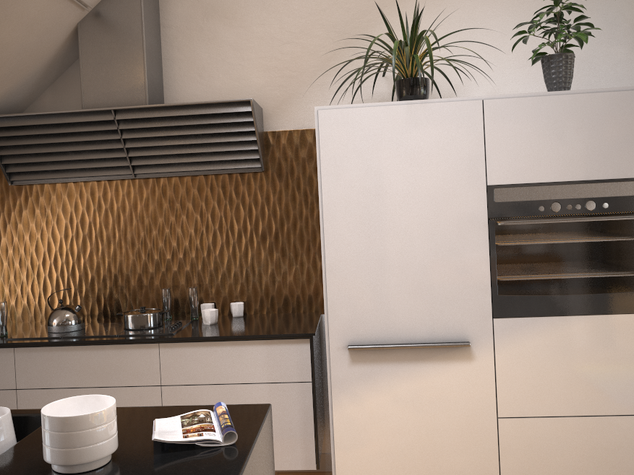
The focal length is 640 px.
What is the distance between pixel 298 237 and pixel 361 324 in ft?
3.07

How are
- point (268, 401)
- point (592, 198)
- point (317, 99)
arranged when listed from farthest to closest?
point (317, 99)
point (268, 401)
point (592, 198)

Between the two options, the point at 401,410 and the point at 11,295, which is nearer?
the point at 401,410

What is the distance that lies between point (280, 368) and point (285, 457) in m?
0.44

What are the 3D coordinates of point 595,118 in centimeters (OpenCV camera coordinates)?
(123, -53, 284)

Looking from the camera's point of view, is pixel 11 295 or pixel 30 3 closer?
pixel 30 3

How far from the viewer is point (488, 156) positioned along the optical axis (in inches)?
113

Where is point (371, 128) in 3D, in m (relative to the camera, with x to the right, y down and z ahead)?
(0.25, -0.50, 2.90)

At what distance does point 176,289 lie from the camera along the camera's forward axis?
3792 mm

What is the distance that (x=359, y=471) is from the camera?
2981mm

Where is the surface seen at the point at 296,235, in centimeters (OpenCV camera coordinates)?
(-12, -1, 373)

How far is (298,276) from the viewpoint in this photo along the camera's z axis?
3.74 metres

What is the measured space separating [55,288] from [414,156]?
2.33 metres

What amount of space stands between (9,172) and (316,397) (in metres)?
2.21

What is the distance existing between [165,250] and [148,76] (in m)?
1.01

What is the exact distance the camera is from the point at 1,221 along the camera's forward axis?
12.6 ft

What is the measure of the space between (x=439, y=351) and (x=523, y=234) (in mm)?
644

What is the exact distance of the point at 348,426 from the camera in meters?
2.97

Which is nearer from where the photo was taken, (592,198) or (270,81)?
(592,198)

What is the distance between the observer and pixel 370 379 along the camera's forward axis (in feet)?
9.70

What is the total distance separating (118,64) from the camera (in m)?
3.44

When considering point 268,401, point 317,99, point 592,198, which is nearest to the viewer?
point 592,198

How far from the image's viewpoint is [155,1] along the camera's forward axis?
12.0ft
